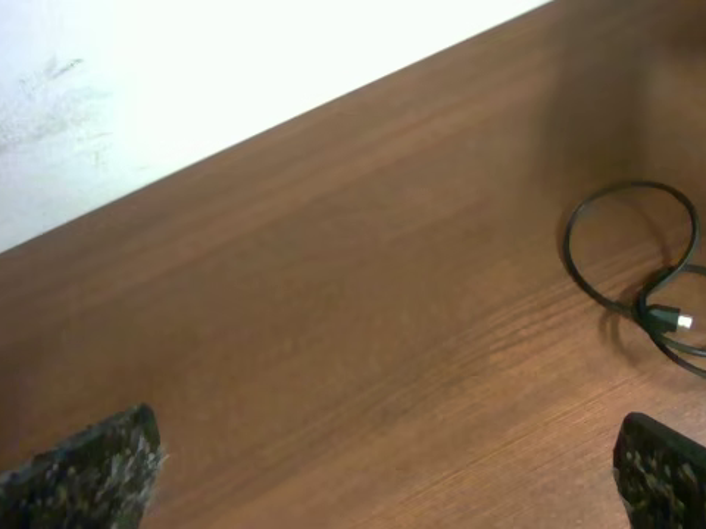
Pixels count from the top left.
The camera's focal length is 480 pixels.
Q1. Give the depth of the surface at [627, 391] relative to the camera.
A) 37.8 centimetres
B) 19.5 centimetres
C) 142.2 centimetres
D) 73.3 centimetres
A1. A)

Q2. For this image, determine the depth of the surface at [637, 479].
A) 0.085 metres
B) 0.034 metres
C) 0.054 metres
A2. A)

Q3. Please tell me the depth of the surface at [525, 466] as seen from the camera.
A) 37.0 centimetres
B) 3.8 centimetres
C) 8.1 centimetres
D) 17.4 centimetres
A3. A)

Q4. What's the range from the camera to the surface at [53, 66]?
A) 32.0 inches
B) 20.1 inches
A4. B)

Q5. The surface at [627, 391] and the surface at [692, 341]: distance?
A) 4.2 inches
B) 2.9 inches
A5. B)

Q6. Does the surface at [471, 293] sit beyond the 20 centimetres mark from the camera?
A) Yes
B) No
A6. A)

